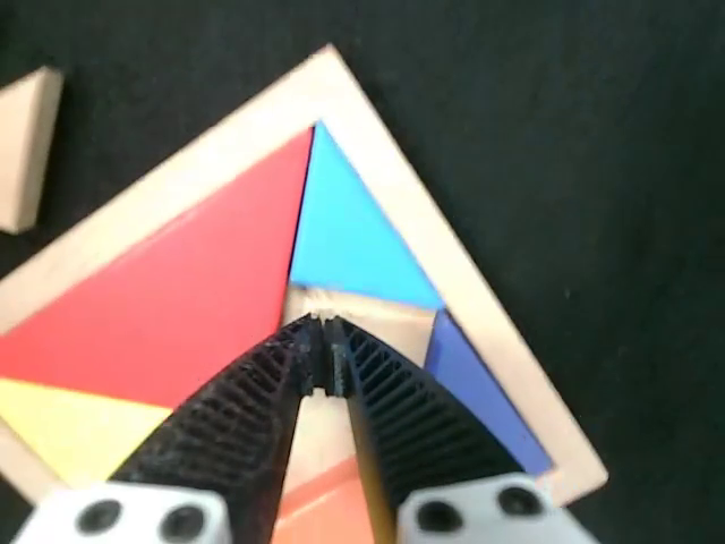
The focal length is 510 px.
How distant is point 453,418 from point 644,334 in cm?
6.1

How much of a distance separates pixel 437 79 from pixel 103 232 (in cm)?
7.9

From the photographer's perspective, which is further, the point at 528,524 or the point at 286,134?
the point at 286,134

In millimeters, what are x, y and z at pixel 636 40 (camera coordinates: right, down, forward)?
(58, -47, 108)

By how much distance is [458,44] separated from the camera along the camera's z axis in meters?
0.11

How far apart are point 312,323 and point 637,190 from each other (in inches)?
3.14

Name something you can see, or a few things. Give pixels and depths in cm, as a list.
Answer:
- light blue triangle [340,234]: 11.6 cm

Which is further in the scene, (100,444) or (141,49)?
(100,444)

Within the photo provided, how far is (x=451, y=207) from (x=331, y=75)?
0.126 ft

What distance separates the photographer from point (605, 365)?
0.13m

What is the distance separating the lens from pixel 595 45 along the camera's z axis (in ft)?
0.35

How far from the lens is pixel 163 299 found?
11.8cm

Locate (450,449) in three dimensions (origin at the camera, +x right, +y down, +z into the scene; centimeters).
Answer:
(1.6, 3.2, 8.8)

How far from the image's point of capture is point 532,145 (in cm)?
11.2

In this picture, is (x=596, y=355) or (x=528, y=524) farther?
(x=596, y=355)

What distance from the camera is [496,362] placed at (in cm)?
12.5

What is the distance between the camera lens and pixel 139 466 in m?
0.08

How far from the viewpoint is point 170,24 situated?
10.3cm
